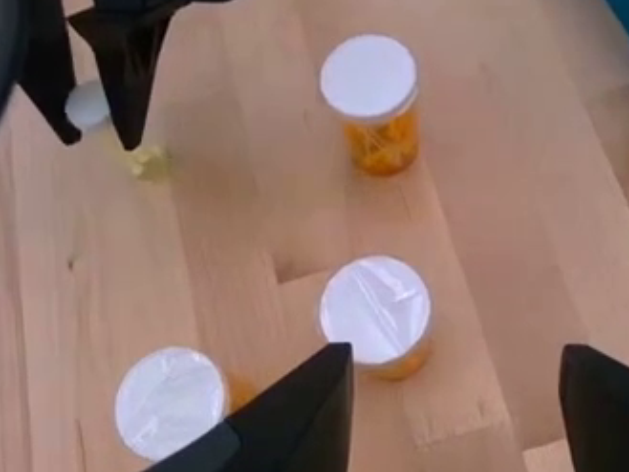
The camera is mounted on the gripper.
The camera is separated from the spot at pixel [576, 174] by three hundred twenty-one millimetres.
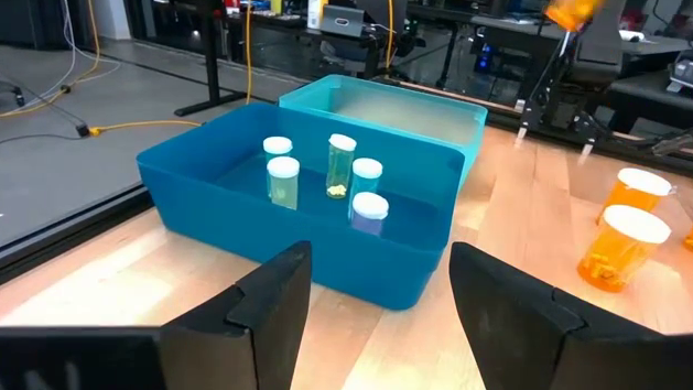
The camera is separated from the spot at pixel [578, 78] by five hundred fifty-three millimetres.
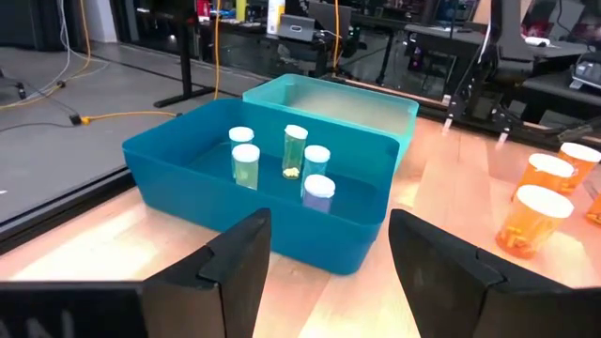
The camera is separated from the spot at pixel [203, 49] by three thousand sixty-five millimetres.
